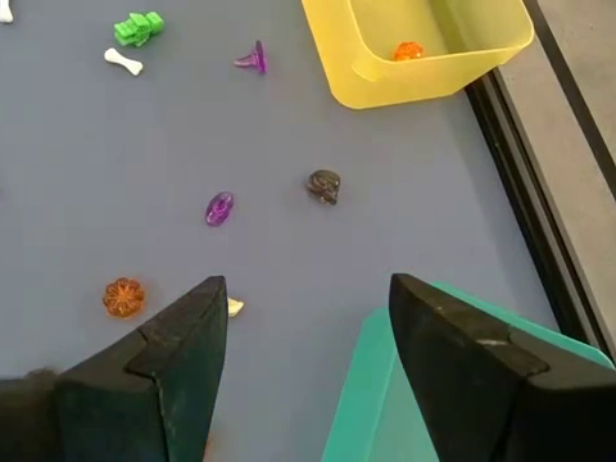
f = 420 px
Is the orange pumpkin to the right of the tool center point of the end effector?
no

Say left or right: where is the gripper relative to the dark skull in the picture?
left

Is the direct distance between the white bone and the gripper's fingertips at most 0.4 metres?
yes

